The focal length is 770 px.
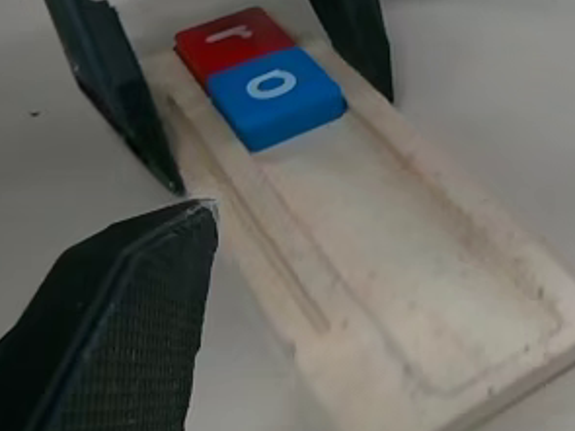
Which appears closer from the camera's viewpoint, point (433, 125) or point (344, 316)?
point (344, 316)

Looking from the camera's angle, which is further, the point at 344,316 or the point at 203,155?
the point at 203,155

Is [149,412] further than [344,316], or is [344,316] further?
[344,316]

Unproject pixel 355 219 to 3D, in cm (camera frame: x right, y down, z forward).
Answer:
(1.7, 0.1, 18.9)

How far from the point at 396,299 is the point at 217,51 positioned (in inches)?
4.30

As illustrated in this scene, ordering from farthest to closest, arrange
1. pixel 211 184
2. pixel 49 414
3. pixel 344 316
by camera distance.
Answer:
pixel 211 184
pixel 344 316
pixel 49 414

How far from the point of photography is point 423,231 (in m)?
0.184

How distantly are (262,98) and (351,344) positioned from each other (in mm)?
85

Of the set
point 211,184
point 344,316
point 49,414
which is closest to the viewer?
point 49,414

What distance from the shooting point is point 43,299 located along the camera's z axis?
7.6cm

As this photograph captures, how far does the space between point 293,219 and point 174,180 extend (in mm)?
36

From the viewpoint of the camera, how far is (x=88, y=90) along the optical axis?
21.1 cm

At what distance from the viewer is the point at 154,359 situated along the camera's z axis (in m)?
0.083

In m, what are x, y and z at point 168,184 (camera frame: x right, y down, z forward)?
(-0.030, -0.008, 0.208)

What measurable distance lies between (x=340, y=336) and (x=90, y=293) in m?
0.097

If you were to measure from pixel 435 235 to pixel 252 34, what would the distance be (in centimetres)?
10.1

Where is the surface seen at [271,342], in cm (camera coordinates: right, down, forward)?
(-0.3, 2.7, 16.9)

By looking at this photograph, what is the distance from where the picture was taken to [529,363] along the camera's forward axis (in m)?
0.152

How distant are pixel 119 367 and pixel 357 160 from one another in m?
0.137

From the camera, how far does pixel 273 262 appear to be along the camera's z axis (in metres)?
0.183

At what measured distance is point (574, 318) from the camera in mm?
157

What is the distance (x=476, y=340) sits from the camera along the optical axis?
159 millimetres

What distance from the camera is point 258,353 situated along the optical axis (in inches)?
6.60
